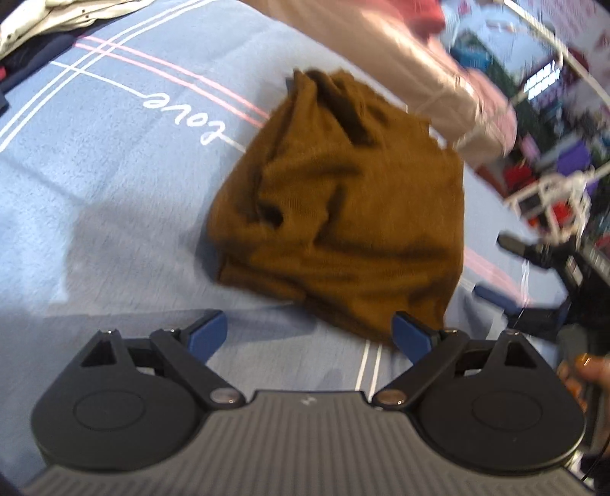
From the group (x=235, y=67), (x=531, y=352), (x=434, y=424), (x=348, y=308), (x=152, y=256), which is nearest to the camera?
(x=434, y=424)

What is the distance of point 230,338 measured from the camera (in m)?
0.164

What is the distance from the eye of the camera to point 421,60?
30.28 inches

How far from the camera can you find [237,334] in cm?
16.7

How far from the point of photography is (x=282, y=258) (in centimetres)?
17.4

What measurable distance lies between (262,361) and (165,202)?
0.388 ft

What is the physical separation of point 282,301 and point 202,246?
63 millimetres

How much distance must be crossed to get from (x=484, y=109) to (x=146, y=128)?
3.789 ft

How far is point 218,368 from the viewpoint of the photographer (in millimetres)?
154

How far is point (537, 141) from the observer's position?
2.263m

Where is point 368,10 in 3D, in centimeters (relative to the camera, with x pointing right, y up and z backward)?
(20.1, 77.0, -66.1)

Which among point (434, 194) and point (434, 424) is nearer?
point (434, 424)

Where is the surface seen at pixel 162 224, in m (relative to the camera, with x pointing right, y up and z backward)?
(-0.089, 0.016, -0.162)

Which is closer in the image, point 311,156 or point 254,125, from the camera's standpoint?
point 311,156

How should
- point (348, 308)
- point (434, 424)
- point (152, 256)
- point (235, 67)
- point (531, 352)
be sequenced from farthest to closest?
point (235, 67), point (348, 308), point (152, 256), point (531, 352), point (434, 424)

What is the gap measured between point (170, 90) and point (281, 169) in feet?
0.415

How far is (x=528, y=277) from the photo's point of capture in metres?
0.350

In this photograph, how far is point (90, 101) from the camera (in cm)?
14.9

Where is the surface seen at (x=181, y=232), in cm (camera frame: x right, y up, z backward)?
(-7.8, 1.0, -16.7)

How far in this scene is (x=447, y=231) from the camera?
8.95 inches

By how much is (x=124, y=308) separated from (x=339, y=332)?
0.145m

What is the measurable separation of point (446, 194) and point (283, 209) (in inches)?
6.79

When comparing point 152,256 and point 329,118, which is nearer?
point 152,256
